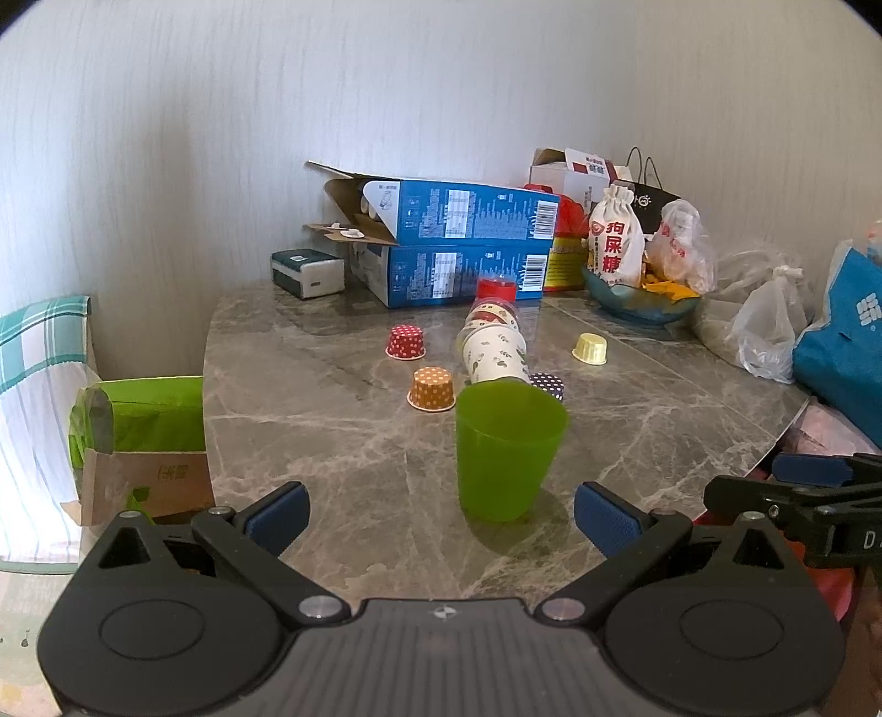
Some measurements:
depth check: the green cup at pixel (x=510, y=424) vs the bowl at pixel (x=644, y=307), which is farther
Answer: The bowl.
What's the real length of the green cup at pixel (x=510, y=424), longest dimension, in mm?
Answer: 100 millimeters.
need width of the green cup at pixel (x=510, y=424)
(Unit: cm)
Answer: 6.3 centimeters.
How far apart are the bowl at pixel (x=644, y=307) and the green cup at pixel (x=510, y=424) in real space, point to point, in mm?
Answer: 494 millimeters.
